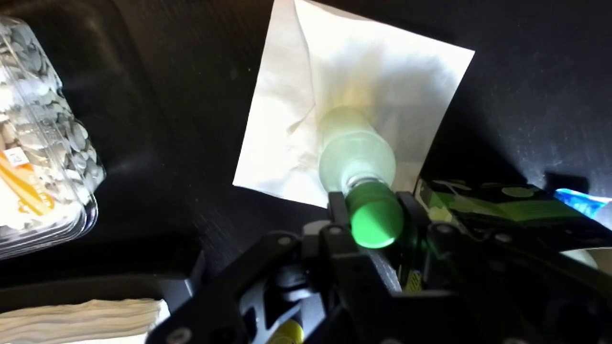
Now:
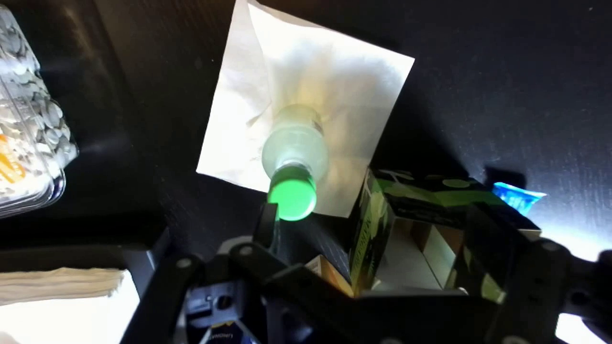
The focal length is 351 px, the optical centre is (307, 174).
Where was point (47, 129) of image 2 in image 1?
[74, 153]
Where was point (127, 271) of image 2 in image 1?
[163, 302]
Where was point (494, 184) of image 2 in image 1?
[557, 190]
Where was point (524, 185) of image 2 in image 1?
[587, 190]
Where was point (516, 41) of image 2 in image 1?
[582, 34]
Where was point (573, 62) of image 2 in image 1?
out of view
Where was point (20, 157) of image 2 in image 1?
[46, 186]
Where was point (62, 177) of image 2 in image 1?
[94, 205]
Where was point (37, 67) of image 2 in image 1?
[59, 85]
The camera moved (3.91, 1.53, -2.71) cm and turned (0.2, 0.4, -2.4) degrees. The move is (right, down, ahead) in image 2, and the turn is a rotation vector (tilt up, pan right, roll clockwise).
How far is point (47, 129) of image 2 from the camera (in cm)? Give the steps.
In image 1: (74, 153)
Lens distortion: small
With the camera's turn undone = (74, 153) rotated by (-0.2, -0.4, 2.4) degrees = (72, 144)
Disparity in x = 72 - 47 = 25 px
Pixels from centre = 72 - 307 = -235 px
Depth = (focal length * move right - pixels from centre * move ahead) / disparity = (351 * 3.91 - (-235) * (-2.71)) / 25 = (1372.41 - 636.85) / 25 = 735.56 / 25 = 29.4 cm
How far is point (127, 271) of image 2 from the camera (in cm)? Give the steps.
In image 1: (163, 302)
Lens distortion: small
With the camera's turn undone = (163, 302) rotated by (-0.2, -0.4, 2.4) degrees = (155, 298)
Disparity in x = 155 - 127 = 28 px
Pixels from centre = 155 - 307 = -152 px
Depth = (focal length * move right - pixels from centre * move ahead) / disparity = (351 * 3.91 - (-152) * (-2.71)) / 28 = (1372.41 - 411.92) / 28 = 960.49 / 28 = 34.3 cm
